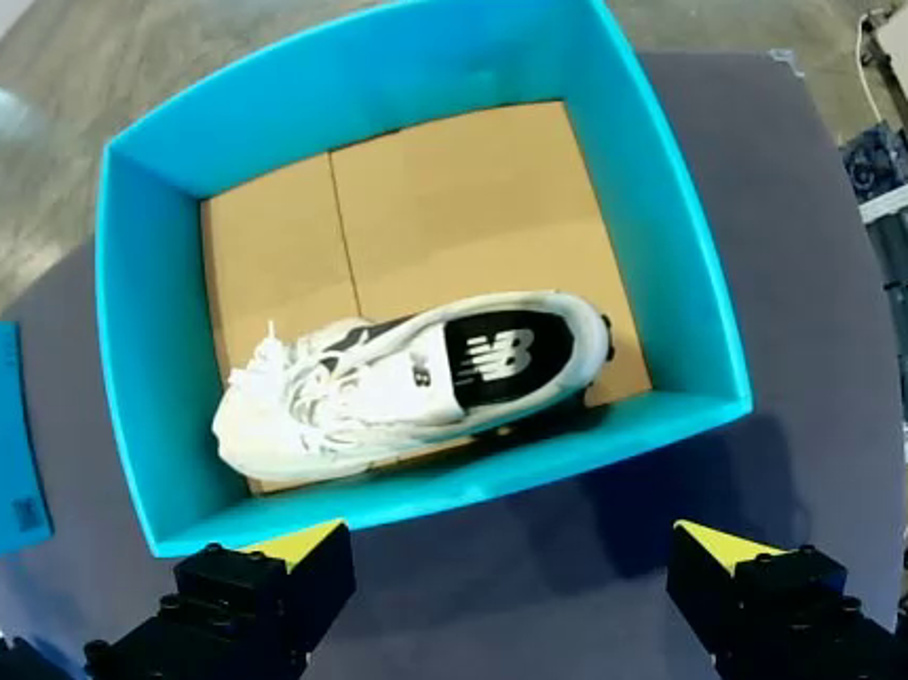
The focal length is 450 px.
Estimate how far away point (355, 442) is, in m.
0.243
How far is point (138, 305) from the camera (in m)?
0.234
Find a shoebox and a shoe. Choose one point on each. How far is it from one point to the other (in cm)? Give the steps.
Shoebox: at (395, 96), depth ~ 29.3 cm
Shoe: at (336, 402), depth ~ 24.5 cm
Difference across the image ~ 23.3 cm
Depth difference = 29.3 - 24.5 = 4.8 cm
Total distance = sqrt(difference across the image**2 + depth difference**2) = sqrt(23.3**2 + 4.8**2) = 23.8 cm
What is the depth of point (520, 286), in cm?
34.4
